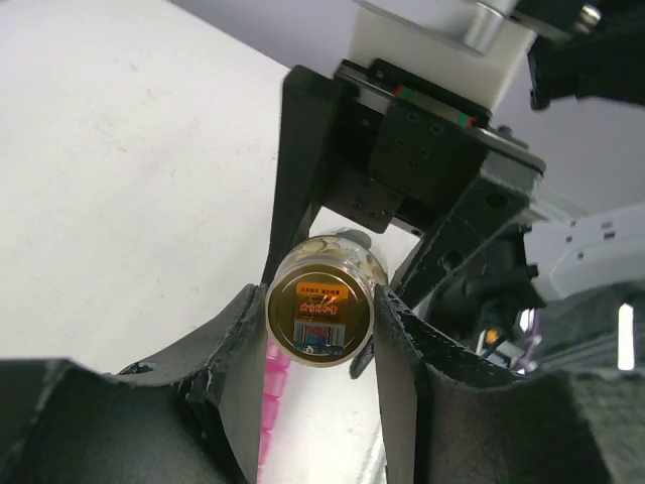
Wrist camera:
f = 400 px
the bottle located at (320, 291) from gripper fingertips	1.1 centimetres
